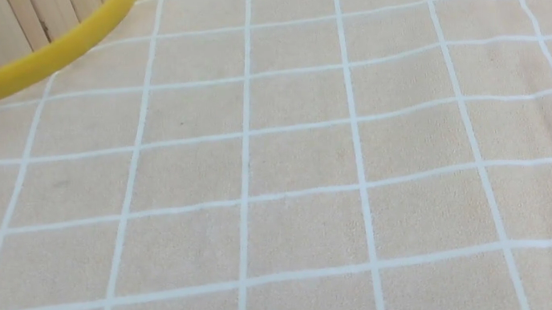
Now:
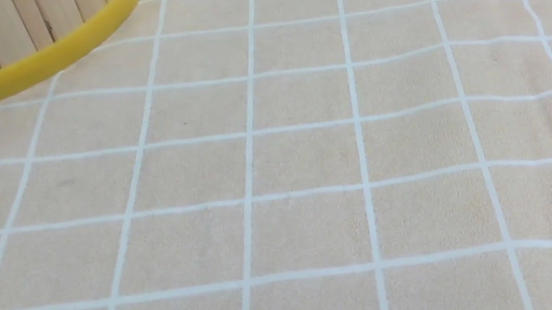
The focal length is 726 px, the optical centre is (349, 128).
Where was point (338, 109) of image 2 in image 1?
[335, 109]
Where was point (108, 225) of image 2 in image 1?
[104, 226]
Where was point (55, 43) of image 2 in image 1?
[51, 44]
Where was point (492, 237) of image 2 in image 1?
[488, 237]
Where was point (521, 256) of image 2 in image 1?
[518, 256]
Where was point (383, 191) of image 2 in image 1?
[380, 191]
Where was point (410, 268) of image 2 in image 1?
[406, 268]
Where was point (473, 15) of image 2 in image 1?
[470, 15]
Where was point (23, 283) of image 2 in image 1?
[19, 284]
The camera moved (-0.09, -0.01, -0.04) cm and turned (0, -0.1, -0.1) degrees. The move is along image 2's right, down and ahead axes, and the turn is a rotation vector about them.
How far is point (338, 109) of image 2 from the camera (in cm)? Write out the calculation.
Same point in image 1: (335, 109)
Lens distortion: small
Without the rotation = (335, 109) rotated by (0, 0.1, 0.1) degrees = (336, 109)
Disparity in x = 336 - 338 = -2 px, too small to triangulate
Depth ~ 33.1 cm
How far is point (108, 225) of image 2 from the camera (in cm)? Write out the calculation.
Same point in image 1: (104, 226)
Lens distortion: small
Without the rotation = (104, 226) rotated by (0, 0.1, 0.1) degrees = (105, 226)
Disparity in x = 105 - 108 = -3 px, too small to triangulate
Depth ~ 29.2 cm
